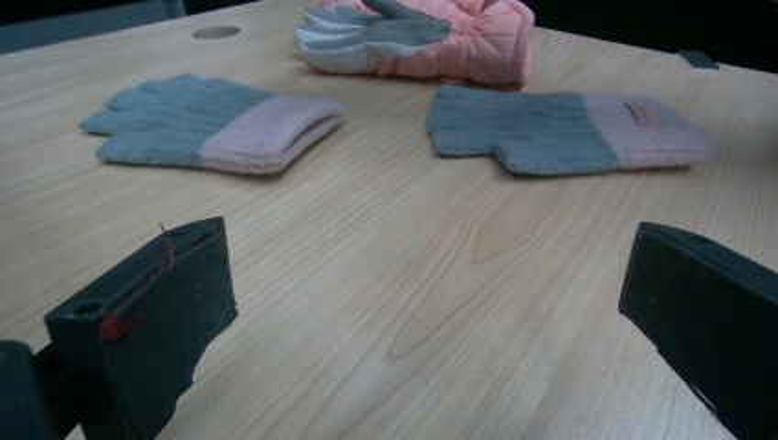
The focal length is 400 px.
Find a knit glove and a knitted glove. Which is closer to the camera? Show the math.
Knit glove: at (188, 121), depth ≈ 25.1 cm
Knitted glove: at (422, 39), depth ≈ 31.1 cm
Depths: 25.1 < 31.1
Answer: knit glove
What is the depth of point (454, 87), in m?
0.30
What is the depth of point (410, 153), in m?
0.24
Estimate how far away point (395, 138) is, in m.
0.26
